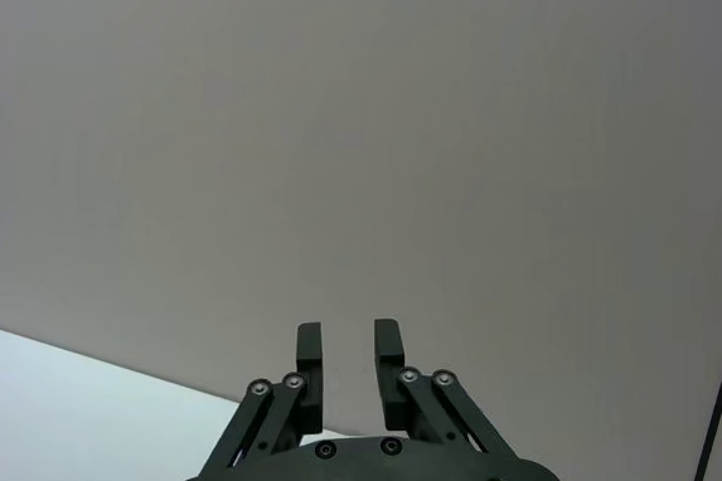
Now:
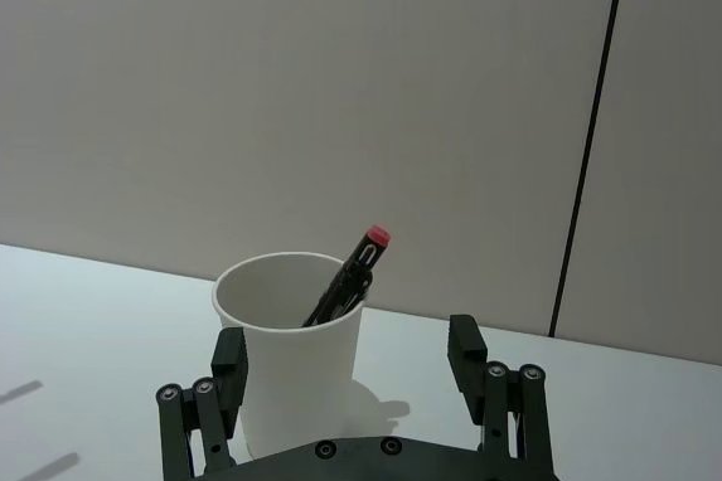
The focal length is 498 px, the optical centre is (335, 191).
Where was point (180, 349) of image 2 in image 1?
out of view
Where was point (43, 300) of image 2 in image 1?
[46, 424]
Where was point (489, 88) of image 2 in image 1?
[619, 221]
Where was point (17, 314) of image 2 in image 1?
[12, 445]
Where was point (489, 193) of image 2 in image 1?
[610, 351]
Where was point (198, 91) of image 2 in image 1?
[242, 192]
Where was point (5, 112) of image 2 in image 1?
[29, 196]
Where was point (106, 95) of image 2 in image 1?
[137, 186]
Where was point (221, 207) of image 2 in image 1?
[261, 326]
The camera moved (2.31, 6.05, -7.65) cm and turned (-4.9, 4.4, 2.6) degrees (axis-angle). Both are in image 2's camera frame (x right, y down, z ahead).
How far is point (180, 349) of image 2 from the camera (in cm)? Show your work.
Match in image 1: out of view, so can't triangulate
Depth by eye ~ 39.3 cm
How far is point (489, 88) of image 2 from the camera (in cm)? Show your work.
Match in image 1: (619, 221)
Lens distortion: small
Without the rotation = (619, 221) rotated by (4.9, -4.4, -2.6) degrees = (570, 166)
Disparity in x = 570 - 489 = 81 px
Pixels from centre = 570 - 335 = 235 px
Depth = (focal length * move right - pixels from centre * move ahead) / disparity = (498 * 2.31 - 235 * (-7.65)) / 81 = (1150.38 - (-1797.75)) / 81 = 2948.13 / 81 = 36.4 cm
